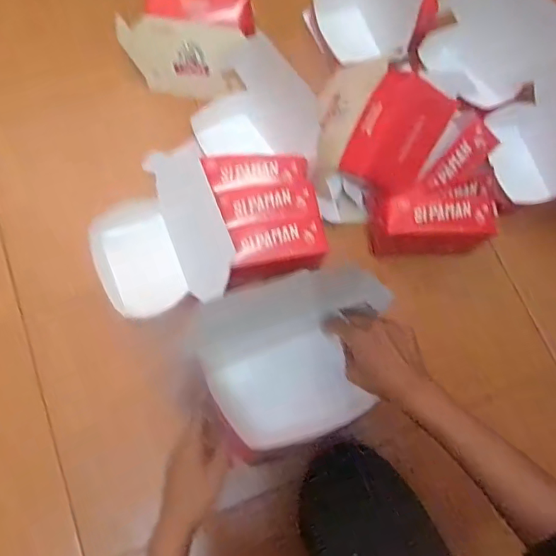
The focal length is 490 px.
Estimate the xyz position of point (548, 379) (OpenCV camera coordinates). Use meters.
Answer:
(0.466, 0.174, 0.845)

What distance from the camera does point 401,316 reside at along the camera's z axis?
0.917m

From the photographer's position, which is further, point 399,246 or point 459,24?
point 459,24

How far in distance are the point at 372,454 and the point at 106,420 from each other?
1.388ft

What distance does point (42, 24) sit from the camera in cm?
104.6

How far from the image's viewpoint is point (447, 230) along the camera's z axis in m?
0.762

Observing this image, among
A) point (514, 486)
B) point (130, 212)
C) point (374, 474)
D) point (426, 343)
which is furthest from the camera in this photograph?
point (426, 343)

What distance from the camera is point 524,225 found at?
2.951 feet

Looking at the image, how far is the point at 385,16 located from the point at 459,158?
39.0cm

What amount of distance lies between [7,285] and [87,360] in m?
0.205

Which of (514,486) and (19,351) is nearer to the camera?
(514,486)

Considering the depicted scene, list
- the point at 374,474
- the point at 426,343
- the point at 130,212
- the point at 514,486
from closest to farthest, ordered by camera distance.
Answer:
the point at 514,486 → the point at 374,474 → the point at 130,212 → the point at 426,343

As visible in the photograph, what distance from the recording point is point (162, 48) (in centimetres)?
91.1

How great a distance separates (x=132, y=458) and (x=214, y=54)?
71.7cm

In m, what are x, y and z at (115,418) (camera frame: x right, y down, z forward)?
(-0.262, 0.226, 0.789)

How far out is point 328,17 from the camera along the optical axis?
3.602 ft

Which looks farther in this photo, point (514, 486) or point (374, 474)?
point (374, 474)

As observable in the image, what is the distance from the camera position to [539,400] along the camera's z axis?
0.846 meters

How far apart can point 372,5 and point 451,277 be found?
1.859 ft

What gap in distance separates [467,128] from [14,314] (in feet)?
2.607

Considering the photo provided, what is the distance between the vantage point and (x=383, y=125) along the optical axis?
30.41 inches

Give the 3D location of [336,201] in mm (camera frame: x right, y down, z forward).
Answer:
(104, -136, 874)

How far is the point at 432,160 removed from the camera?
0.772 m
